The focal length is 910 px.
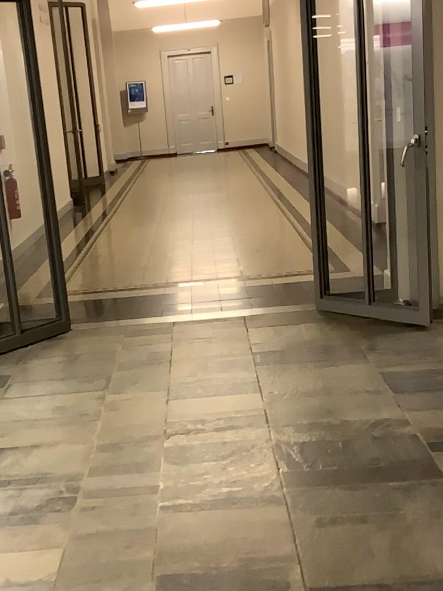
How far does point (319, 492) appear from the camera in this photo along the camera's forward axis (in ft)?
10.8

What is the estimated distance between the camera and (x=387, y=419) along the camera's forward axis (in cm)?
392

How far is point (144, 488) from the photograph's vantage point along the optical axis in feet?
11.3

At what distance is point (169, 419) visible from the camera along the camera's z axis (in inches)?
161

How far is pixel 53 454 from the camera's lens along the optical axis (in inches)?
150

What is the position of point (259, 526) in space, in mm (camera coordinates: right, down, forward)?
(126, 776, 3070)

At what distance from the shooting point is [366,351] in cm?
487

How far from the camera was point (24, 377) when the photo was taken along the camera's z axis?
4860 mm

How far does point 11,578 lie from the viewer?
9.33 ft

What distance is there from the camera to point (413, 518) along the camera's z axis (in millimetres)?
3056
